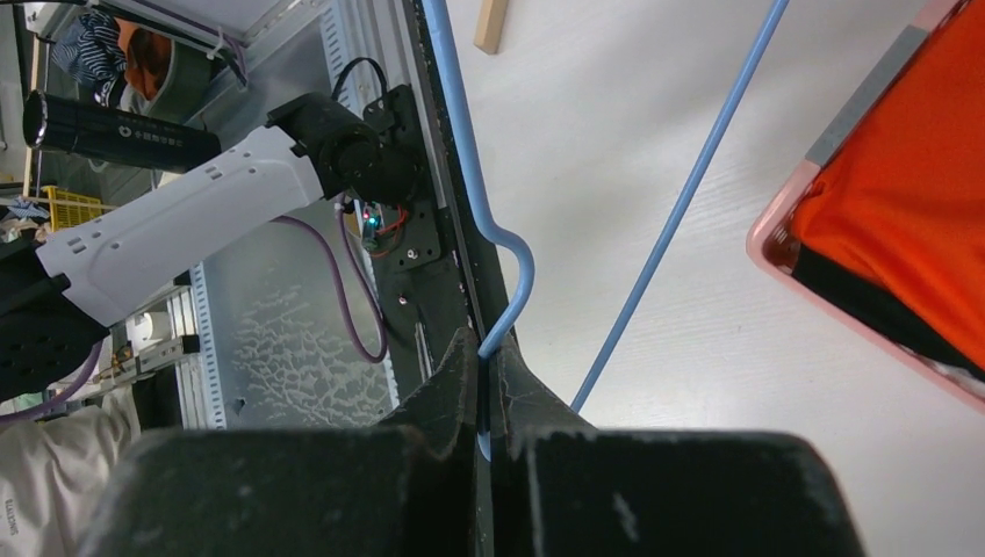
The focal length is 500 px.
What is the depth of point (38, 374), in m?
0.338
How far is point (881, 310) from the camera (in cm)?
27.4
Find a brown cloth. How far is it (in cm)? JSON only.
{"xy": [145, 46], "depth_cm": 71.6}
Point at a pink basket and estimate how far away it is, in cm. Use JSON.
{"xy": [770, 246], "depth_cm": 30.1}
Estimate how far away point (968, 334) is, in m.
0.246
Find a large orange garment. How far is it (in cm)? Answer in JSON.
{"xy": [891, 211], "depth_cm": 27.4}
